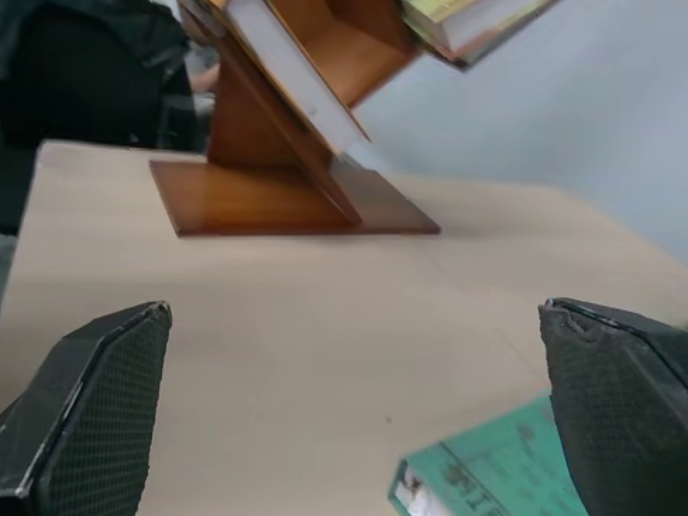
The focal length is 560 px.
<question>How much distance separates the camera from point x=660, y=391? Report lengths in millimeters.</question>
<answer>71 millimeters or so.</answer>
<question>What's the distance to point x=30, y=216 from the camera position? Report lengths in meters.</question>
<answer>0.486 meters from the camera.</answer>
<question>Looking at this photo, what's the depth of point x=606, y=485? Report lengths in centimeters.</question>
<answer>Somewhere near 8.1 centimeters.</answer>
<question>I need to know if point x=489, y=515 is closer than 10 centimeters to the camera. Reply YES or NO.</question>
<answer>NO</answer>
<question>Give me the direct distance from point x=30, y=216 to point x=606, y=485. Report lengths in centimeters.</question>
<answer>52.5 centimeters or so.</answer>
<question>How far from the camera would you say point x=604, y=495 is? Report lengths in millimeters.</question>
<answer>The camera is 82 millimeters from point x=604, y=495.</answer>
